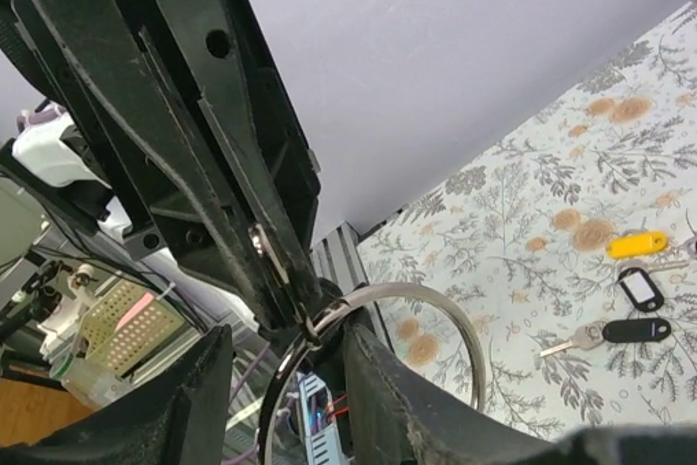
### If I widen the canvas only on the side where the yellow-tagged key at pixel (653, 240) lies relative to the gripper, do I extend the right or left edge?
Right.

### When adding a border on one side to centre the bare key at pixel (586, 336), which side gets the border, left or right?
Right.

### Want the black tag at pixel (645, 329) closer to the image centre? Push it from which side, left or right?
Right.

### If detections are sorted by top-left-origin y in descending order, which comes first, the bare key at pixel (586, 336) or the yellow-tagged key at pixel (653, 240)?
The bare key.

